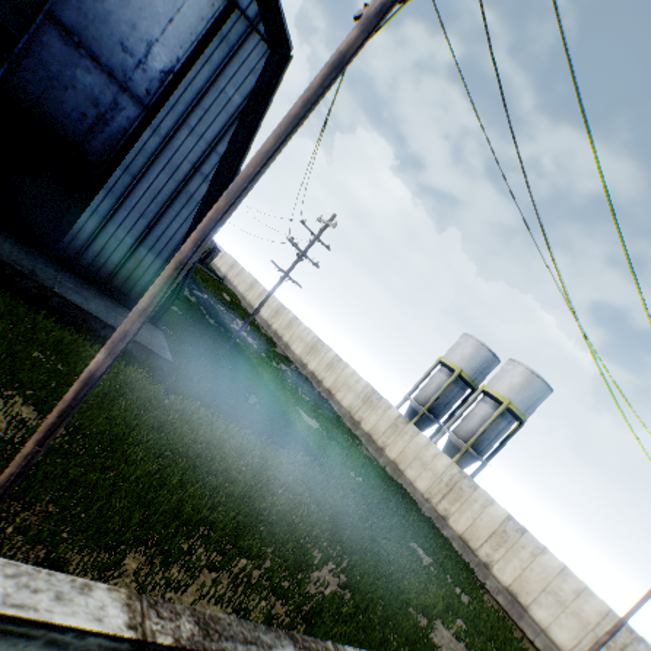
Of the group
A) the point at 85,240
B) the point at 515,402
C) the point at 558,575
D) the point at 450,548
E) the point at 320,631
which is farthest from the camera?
the point at 515,402

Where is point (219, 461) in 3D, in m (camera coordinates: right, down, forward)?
(-3.00, 3.91, 12.77)

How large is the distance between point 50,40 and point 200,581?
1604 cm

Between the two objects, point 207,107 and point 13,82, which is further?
point 207,107

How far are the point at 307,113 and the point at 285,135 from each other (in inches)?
13.4

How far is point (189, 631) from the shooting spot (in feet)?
5.84

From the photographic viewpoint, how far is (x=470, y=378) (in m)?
40.7

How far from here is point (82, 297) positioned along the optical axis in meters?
15.3

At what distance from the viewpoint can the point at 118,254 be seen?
57.7ft

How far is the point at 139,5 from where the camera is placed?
1554 cm

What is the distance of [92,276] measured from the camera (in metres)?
17.4

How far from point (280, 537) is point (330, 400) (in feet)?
92.8

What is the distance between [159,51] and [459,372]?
107ft

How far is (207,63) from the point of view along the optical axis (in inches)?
663

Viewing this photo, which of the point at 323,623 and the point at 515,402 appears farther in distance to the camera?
the point at 515,402

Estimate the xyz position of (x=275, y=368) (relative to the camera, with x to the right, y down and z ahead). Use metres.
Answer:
(-3.71, 3.32, 33.80)

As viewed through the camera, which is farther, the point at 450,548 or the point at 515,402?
the point at 515,402

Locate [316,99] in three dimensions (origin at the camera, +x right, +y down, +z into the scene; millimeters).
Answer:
(-118, -2484, 5553)

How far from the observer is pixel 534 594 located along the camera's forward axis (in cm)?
2171

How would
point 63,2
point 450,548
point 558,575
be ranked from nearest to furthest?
point 63,2 → point 558,575 → point 450,548

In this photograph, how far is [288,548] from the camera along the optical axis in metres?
10.9

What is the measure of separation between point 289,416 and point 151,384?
11.4 metres

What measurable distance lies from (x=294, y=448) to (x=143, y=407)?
8.05 metres
